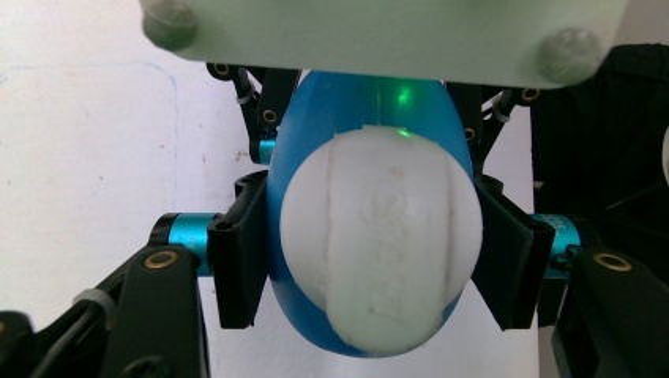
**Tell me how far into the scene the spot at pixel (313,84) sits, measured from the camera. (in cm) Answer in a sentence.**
I'd say 8.8 centimeters.

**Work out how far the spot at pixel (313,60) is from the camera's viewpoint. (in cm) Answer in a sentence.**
The depth is 6.4 centimeters.

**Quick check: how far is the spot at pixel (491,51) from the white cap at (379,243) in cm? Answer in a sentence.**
They're about 4.0 centimeters apart.

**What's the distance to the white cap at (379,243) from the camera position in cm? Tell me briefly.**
6.2 centimeters from the camera.

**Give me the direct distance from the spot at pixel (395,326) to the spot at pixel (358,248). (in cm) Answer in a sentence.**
They're about 1.7 centimeters apart.

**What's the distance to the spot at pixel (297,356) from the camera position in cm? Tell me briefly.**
About 28.2 centimeters from the camera.

